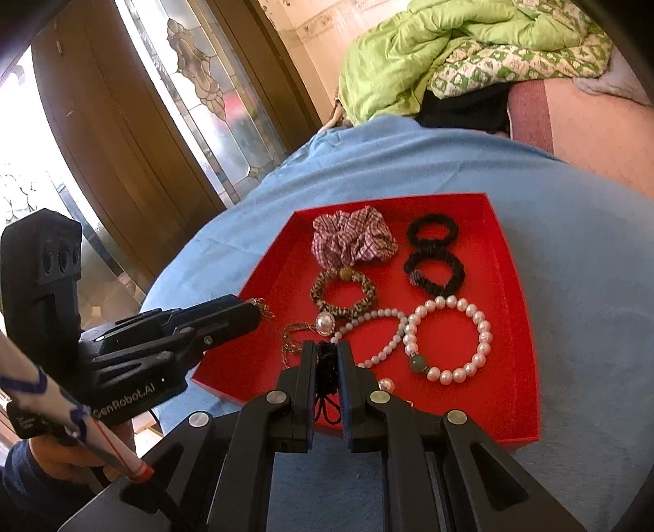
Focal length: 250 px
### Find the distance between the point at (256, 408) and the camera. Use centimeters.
~7.2cm

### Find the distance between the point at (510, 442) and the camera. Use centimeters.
~7.8cm

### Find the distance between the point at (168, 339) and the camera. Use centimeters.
~10.8cm

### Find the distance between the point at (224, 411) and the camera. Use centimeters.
~18.4cm

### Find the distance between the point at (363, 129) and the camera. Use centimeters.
~54.0cm

